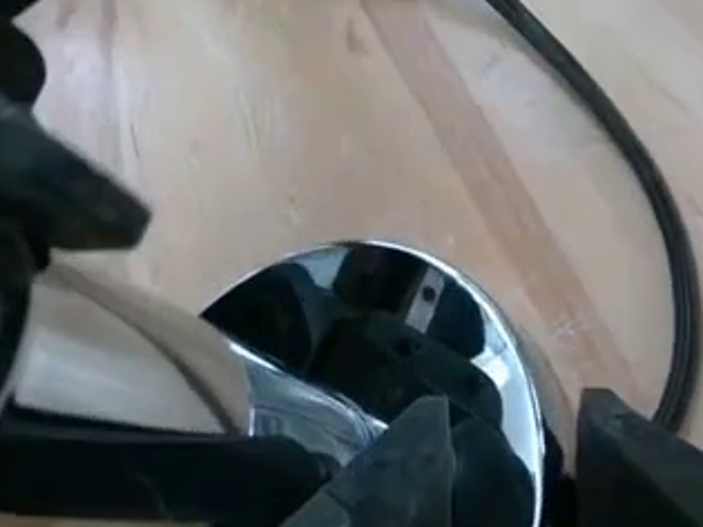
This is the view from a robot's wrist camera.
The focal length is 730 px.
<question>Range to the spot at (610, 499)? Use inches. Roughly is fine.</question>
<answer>Around 3 inches.</answer>
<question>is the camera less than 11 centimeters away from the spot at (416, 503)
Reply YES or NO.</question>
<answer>YES.</answer>
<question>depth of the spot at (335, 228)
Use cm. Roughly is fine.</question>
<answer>Around 15 centimeters.</answer>
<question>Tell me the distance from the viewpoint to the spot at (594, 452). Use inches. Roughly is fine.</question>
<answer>Around 3 inches.</answer>
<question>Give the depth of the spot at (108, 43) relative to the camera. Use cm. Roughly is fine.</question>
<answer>Around 26 centimeters.</answer>
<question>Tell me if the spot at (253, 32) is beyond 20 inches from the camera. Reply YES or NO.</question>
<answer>NO.</answer>
